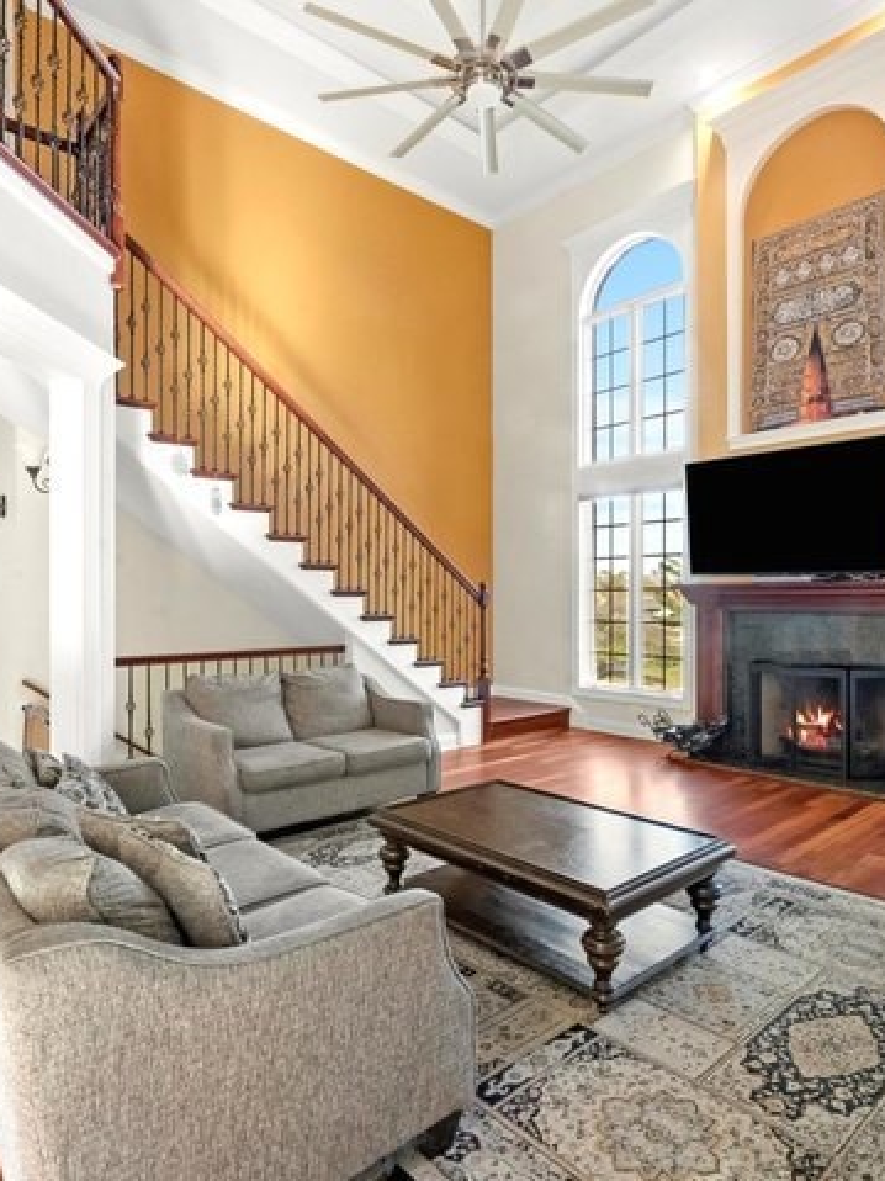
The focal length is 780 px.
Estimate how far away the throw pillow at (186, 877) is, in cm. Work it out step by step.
Edge pixels: (118, 822), (225, 948)
Actual size: about 37.6 cm
Size in pixels = sqrt((225 - 118)^2 + (948 - 822)^2) = 165 px
Depth = focal length * actual size / size in pixels = 780 * 37.6 / 165 = 177.7 cm
